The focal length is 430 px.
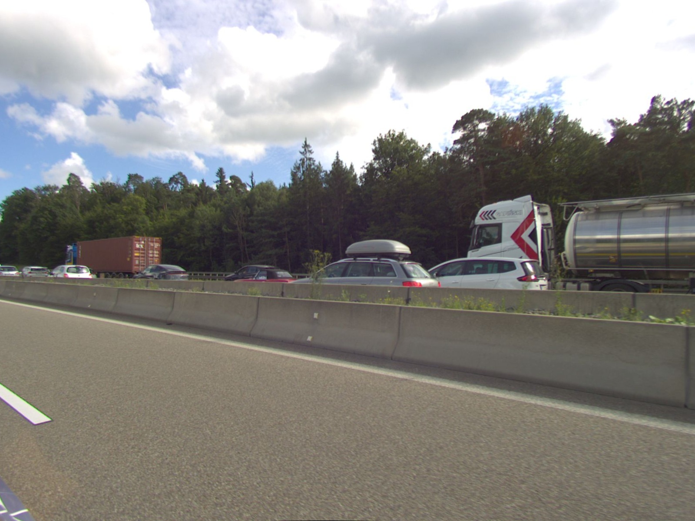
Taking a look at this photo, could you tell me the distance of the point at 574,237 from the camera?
14903mm

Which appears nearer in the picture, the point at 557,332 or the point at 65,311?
the point at 557,332

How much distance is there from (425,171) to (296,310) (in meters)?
51.9

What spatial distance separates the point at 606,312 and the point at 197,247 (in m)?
75.9

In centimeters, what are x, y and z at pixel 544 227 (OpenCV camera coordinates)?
(669, -109, 1506)

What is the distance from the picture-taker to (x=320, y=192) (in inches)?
2735

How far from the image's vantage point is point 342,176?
6536 centimetres

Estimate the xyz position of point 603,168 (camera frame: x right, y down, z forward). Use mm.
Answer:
(29680, -10414, 51758)

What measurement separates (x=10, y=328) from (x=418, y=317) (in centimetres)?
1048

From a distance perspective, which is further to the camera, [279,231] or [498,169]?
[279,231]

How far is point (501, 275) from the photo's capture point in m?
12.3

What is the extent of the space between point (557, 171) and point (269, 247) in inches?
1644

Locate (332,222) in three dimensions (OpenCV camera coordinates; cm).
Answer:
(-229, -563, 6555)

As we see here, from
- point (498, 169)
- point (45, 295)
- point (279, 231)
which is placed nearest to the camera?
point (45, 295)

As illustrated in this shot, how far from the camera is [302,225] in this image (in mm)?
66511

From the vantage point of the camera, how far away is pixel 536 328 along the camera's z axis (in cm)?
556

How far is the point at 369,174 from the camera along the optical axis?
65130mm

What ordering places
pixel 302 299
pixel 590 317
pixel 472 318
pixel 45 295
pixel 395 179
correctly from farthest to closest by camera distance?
1. pixel 395 179
2. pixel 45 295
3. pixel 302 299
4. pixel 472 318
5. pixel 590 317

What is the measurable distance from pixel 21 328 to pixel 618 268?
17098 millimetres

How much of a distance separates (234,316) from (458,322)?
5187 mm

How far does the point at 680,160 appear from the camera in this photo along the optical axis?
36453mm

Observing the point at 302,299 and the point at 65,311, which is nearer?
the point at 302,299

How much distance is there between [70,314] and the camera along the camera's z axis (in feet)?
44.1
